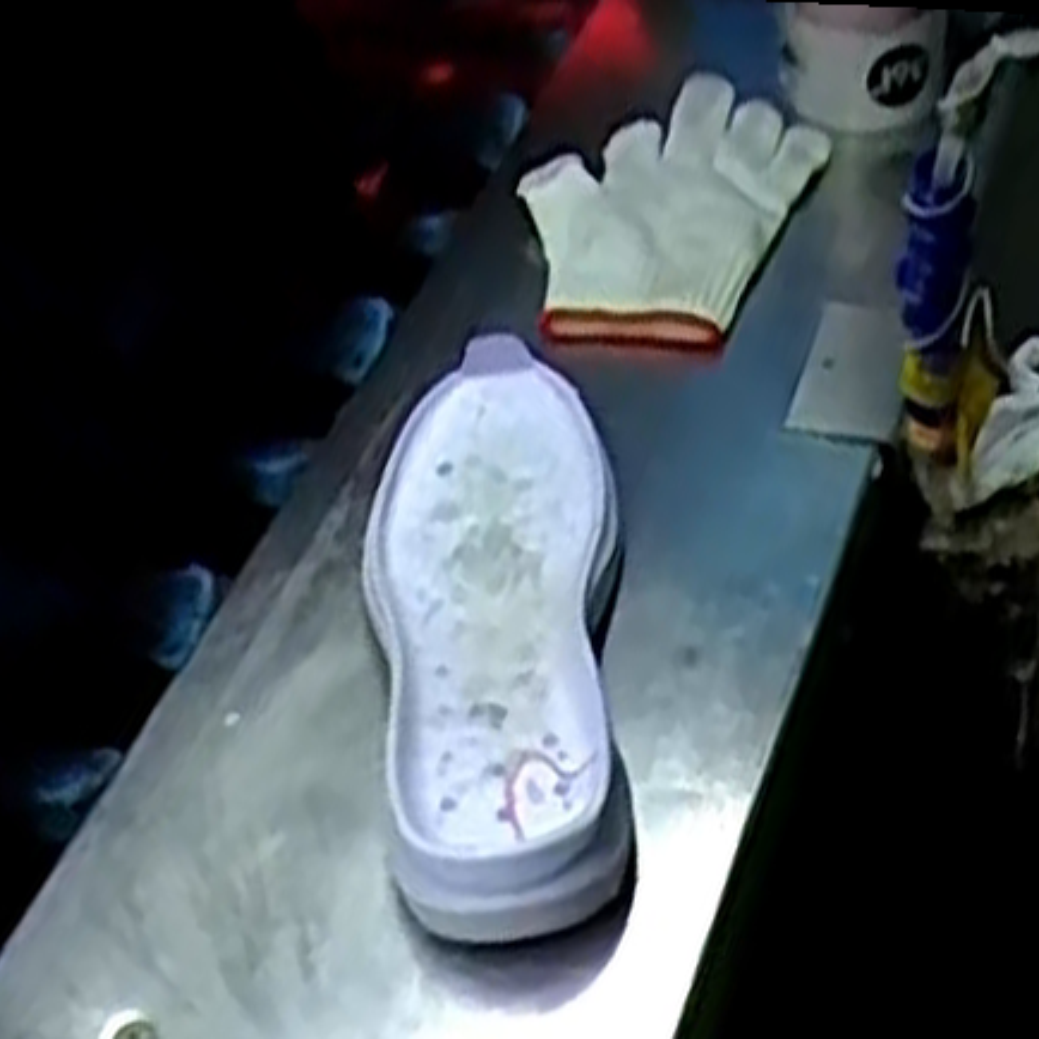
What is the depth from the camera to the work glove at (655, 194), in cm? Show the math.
Opposite edges: (516, 190), (806, 190)
Physical size across the view ≈ 13.9 cm
Size in pixels = 806 - 516 = 290 px
Focal length ≈ 1830 px
Distance = focal length × physical size / size in pixels = 1830 × 13.9 / 290 = 87.7 cm
